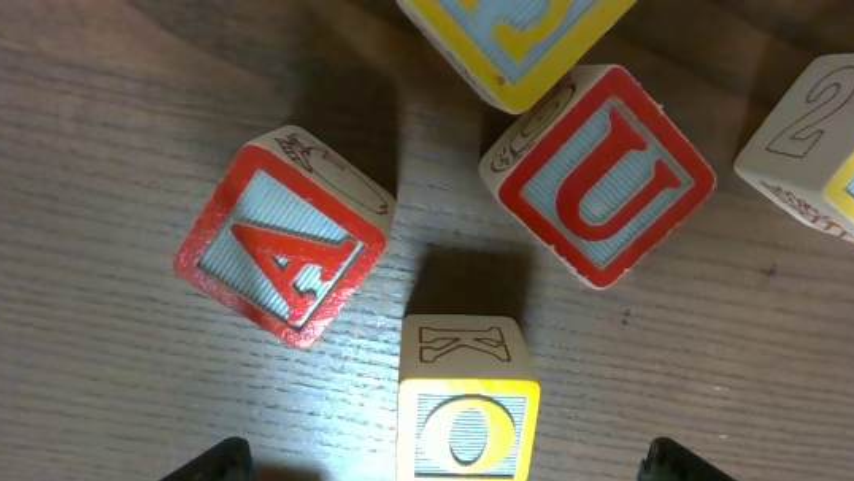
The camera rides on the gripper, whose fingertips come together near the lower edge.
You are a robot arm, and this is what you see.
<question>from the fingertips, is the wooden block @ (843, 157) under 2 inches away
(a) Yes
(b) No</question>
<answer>(b)</answer>
